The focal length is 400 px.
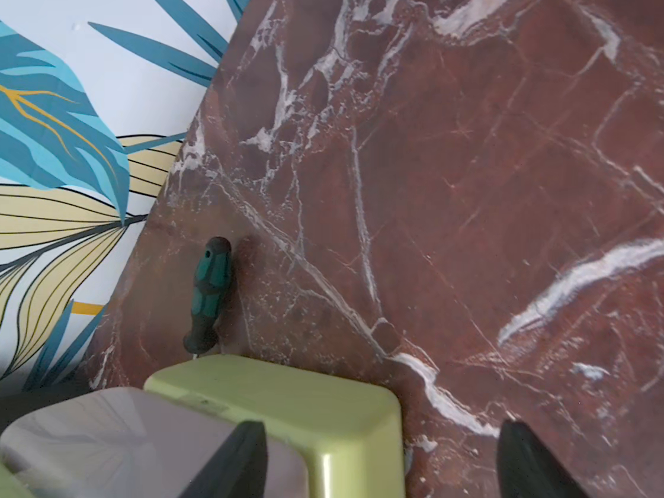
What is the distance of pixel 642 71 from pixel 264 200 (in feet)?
0.88

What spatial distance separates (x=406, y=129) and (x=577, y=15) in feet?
0.35

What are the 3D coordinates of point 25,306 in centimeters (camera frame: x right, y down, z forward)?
(-33.9, 5.7, 50.0)

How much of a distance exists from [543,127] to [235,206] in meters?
0.26

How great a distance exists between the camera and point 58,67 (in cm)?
33.7

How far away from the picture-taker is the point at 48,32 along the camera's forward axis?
1.042 ft

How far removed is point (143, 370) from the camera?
0.49 meters

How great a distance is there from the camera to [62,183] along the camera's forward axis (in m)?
0.41

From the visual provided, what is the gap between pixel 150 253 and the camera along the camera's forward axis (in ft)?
1.54

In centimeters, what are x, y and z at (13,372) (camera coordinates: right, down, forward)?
(-39.2, 14.1, 56.6)

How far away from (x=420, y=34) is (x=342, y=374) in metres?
0.22

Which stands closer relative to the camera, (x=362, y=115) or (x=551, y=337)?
(x=551, y=337)

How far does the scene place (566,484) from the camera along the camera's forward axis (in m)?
0.07

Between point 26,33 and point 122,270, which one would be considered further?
point 122,270

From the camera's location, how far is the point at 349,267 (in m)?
0.28

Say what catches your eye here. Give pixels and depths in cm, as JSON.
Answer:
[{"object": "green-handled screwdriver", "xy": [209, 294], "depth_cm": 35.7}]

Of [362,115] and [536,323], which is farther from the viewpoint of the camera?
[362,115]

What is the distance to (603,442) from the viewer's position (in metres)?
0.18
